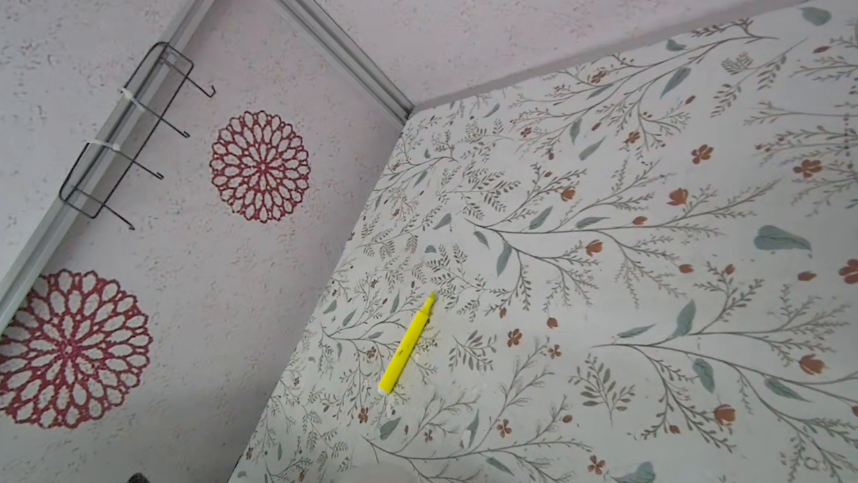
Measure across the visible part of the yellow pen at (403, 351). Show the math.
Real size ~ 12.1 cm
Endpoints: (382, 393), (433, 294)
Size in pixels = sqrt((433 - 382)**2 + (393 - 294)**2) = 111 px
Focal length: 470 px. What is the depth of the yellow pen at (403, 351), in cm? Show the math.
Depth = focal length * real size / size in pixels = 470 * 12.1 / 111 = 51.2 cm
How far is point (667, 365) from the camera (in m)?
0.332
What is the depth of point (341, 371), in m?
0.626
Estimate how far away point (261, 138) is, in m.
0.771
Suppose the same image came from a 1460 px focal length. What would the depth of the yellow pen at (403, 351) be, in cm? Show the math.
Depth = focal length * real size / size in pixels = 1460 * 12.1 / 111 = 159.2 cm
